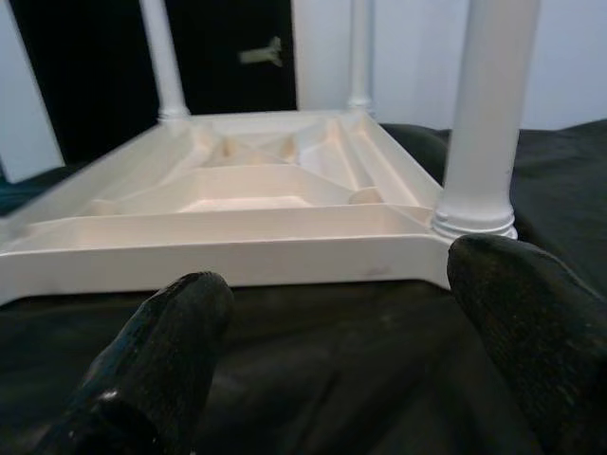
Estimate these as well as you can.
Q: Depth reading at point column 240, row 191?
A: 38.3 cm
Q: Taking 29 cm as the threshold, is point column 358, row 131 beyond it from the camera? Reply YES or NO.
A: YES
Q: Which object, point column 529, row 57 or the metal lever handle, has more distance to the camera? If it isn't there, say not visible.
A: the metal lever handle
